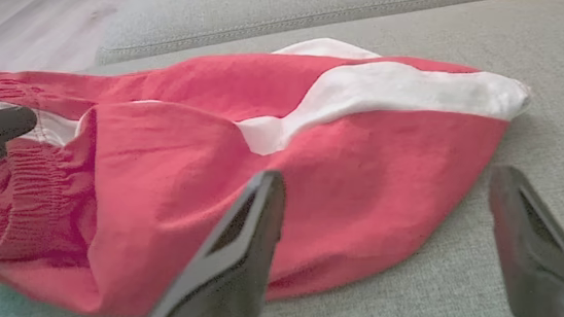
What's the range from the camera to the spot at (209, 188)?
~21.7 cm
Which is further off, the spot at (310, 154) or the spot at (32, 4)?
the spot at (32, 4)
what's the real distance the spot at (120, 121) to the spot at (190, 111)
~3.2 cm
What distance is the spot at (120, 121) from the camera at?
~24.0 cm
Estimate the extra distance from the camera to the spot at (39, 92) compared with the spot at (190, 111).
~5.3 cm
Checking: how far is the spot at (23, 291) from my camera right now?
~23.2 cm
